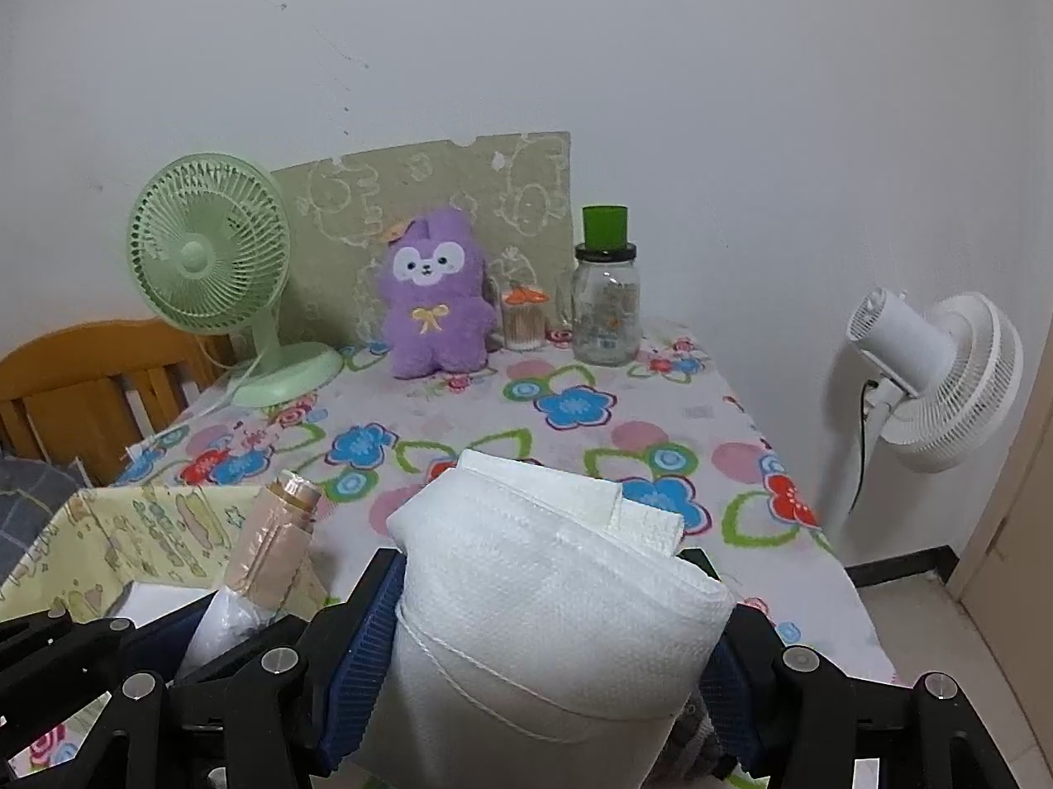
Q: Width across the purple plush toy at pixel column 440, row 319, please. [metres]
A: about 0.125m
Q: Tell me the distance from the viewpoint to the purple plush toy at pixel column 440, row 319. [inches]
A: about 23.2in
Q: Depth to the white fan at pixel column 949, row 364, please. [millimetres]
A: about 541mm
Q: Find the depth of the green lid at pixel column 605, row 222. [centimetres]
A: about 53.5cm
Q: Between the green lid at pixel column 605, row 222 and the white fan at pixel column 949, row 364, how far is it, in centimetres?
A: about 52.2cm
